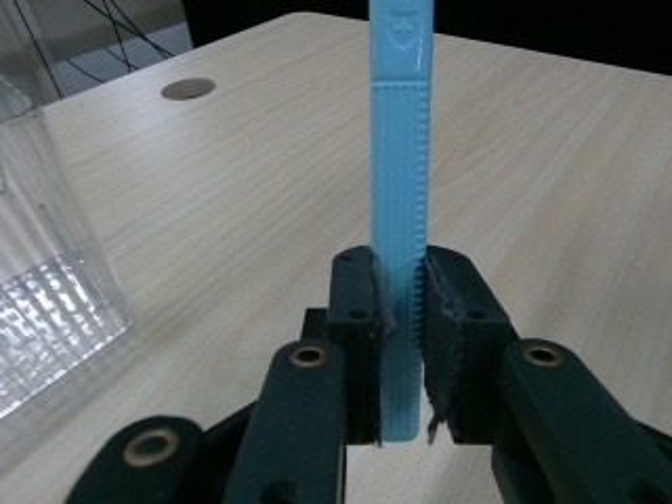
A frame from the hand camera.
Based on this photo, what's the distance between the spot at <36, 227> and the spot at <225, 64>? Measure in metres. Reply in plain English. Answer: About 0.365 metres.
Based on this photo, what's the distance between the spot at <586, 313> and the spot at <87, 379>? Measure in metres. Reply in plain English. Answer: About 0.215 metres.
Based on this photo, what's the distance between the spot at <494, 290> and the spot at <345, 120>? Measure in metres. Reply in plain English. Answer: About 0.201 metres.
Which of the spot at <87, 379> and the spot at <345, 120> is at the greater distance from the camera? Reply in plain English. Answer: The spot at <345, 120> is further away.
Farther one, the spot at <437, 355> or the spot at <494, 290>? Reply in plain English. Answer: The spot at <494, 290>, I'd say.
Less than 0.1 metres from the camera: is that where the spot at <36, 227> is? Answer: no
